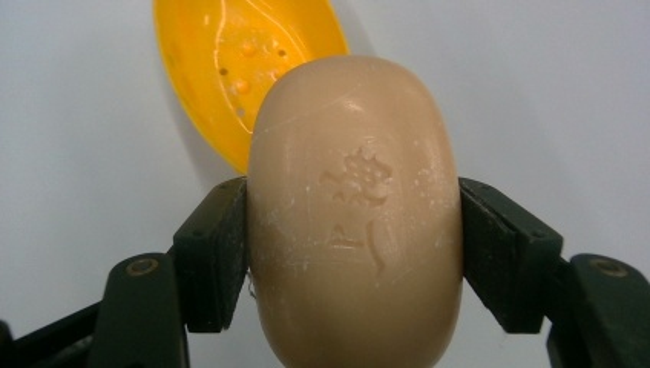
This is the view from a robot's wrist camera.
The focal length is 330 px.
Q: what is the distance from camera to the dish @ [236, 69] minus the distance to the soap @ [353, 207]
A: approximately 95 millimeters
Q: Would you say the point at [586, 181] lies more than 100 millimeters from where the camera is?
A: yes
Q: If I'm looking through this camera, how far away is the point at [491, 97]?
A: approximately 201 millimeters
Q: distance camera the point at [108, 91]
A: approximately 191 millimeters
